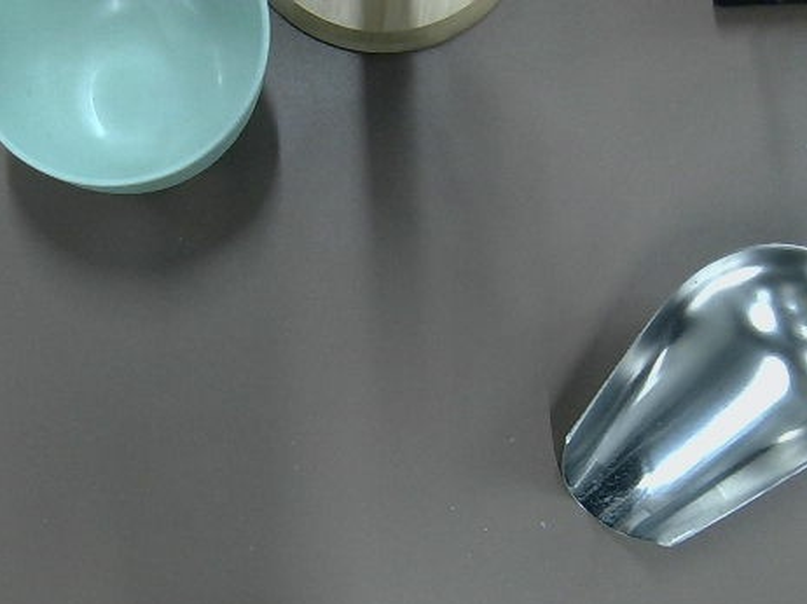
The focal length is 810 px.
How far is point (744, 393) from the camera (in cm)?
36.4
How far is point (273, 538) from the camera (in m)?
0.390
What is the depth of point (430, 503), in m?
0.389
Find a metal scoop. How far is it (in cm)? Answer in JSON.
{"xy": [758, 367], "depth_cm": 36.5}
